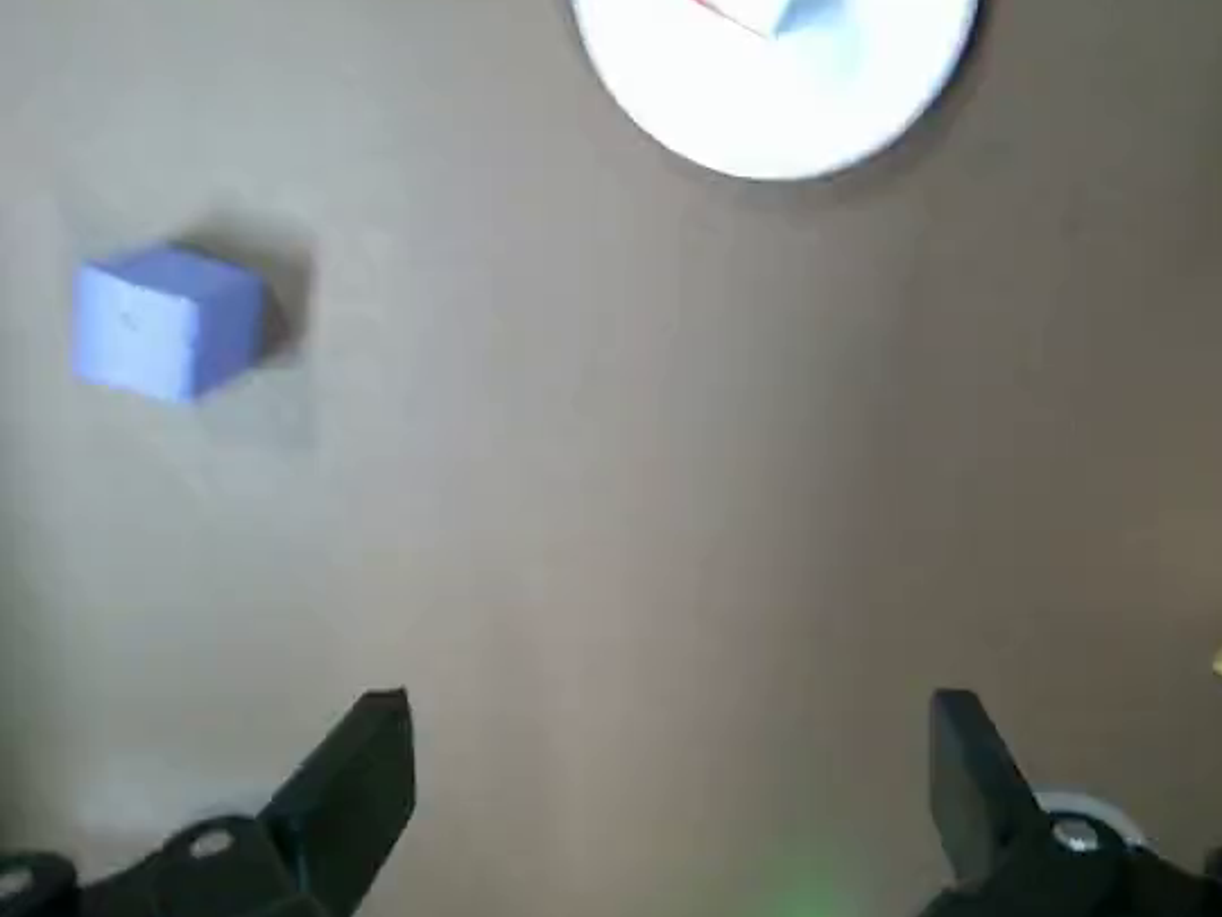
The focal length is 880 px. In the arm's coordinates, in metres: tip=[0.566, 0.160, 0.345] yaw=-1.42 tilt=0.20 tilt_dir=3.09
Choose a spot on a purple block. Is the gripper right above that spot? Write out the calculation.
Purple block: pixel (166, 324)
Spot straight below the gripper: (739, 297)
Gap right in the image ≈ -0.280 m
Gap up in the image ≈ -0.001 m
Image right, in the arm's axes = (cos(yaw), sin(yaw)) = (cos(-1.42), sin(-1.42)) = (0.150, -0.989)
Image up, in the arm's axes = (-sin(yaw), cos(yaw)) = (0.989, 0.150)
Move = gap right * image right + gap up * image up = -0.280 * (0.150, -0.989) + (-0.001) * (0.989, 0.150) = (-0.043, 0.277) m
New position = tip + move = (0.566, 0.160) + (-0.043, 0.277) = (0.523, 0.437) m
Length of the move = sqrt((-0.043)^2 + 0.277^2) = 0.280 m
Lined up (within 0.02 m)? 0.280 >= 0.02, so no
